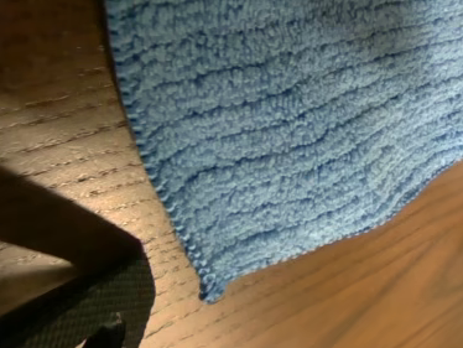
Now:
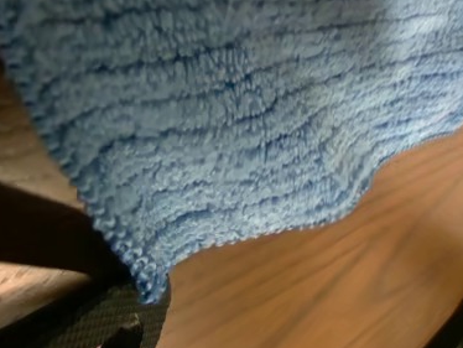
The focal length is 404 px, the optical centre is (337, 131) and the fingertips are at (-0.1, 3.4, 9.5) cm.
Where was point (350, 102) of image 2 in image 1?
[409, 119]
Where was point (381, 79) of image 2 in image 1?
[437, 96]
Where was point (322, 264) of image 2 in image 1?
[387, 260]
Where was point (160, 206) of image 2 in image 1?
[233, 226]
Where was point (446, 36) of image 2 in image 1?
out of view
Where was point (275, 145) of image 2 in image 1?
[325, 168]
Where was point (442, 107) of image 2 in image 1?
out of view
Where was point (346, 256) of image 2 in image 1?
[409, 254]
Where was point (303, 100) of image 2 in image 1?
[354, 130]
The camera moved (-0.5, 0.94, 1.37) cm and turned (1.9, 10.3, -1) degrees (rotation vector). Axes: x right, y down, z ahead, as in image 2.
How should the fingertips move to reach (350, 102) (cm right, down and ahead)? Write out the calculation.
Same point in image 1: (409, 119)
Lens distortion: small
Without the rotation = (409, 119) rotated by (-1.9, -10.3, 1) degrees = (336, 133)
Disparity in y = 133 − 102 = 31 px
Pixels from centre = 133 − 131 = 2 px
Depth = (focal length × move down − pixels from centre × move ahead) ÷ disparity = (404 × 0.94 − 2 × 1.37) ÷ 31 = (379.76 − 2.74) ÷ 31 = 377.02 ÷ 31 = 12.2 cm
Right of the camera = (x − centre x) × depth ÷ focal length = (350 − 337) × 12.2 ÷ 404 = 0.4 cm
Down from the camera = (y − centre y) × depth ÷ focal length = (102 − 131) × 12.2 ÷ 404 = -0.9 cm
Offset = (right, down, depth) − fingertips = (0.4, -0.9, 12.2) − (-0.1, 3.4, 9.5) = (0.5, -4.3, 2.7) cm
Would the fingertips close on that exact spot? no
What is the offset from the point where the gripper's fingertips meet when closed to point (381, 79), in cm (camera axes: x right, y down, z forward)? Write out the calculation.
Same point in image 1: (437, 96)
Lens distortion: small
Without the rotation = (437, 96) rotated by (-1.9, -10.3, 1) degrees = (363, 111)
Disparity in y = 111 − 79 = 32 px
Pixels from centre = 111 − 131 = -20 px
Depth = (focal length × move down − pixels from centre × move ahead) ÷ disparity = (404 × 0.94 − (-20) × 1.37) ÷ 32 = (379.76 − (-27.4)) ÷ 32 = 407.16 ÷ 32 = 12.7 cm
Right of the camera = (x − centre x) × depth ÷ focal length = (381 − 337) × 12.7 ÷ 404 = 1.4 cm
Down from the camera = (y − centre y) × depth ÷ focal length = (79 − 131) × 12.7 ÷ 404 = -1.6 cm
Offset = (right, down, depth) − fingertips = (1.4, -1.6, 12.7) − (-0.1, 3.4, 9.5) = (1.5, -5.0, 3.2) cm
Would the fingertips close on that exact spot? no
